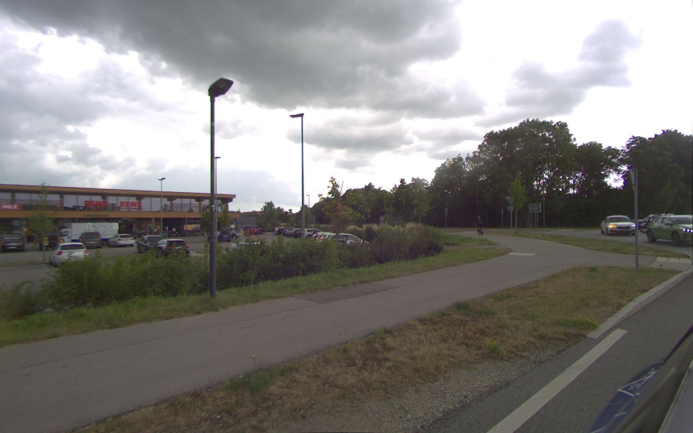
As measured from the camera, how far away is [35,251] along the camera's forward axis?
34184mm

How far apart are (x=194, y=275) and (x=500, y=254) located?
11620mm

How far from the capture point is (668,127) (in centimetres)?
5755

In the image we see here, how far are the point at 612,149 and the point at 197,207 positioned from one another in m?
73.0

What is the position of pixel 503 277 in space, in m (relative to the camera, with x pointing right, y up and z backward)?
(3.95, -1.53, -8.73)

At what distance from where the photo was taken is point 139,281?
30.4 ft

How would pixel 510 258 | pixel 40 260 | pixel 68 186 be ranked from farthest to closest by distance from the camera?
pixel 68 186 > pixel 40 260 > pixel 510 258

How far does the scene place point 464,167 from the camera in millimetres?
76126

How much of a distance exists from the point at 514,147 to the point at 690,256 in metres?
47.3

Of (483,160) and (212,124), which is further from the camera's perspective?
(483,160)

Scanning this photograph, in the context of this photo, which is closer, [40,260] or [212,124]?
[212,124]

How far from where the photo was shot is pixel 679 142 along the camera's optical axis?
53480 millimetres

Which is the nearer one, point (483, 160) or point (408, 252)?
point (408, 252)

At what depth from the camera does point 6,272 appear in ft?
63.3

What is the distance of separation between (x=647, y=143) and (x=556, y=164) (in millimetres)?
12638

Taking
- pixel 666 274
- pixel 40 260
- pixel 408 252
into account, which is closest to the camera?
pixel 666 274

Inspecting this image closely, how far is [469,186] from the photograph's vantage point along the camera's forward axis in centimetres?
7143

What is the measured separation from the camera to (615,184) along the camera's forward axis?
177 ft

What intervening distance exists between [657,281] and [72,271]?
43.3ft

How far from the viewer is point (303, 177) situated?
19.8 m

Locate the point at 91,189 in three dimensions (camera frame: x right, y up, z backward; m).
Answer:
(-41.00, 3.67, -58.71)

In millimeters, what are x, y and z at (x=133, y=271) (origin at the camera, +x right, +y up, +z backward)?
(-5457, -1478, -9375)

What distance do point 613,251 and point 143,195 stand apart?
70444mm
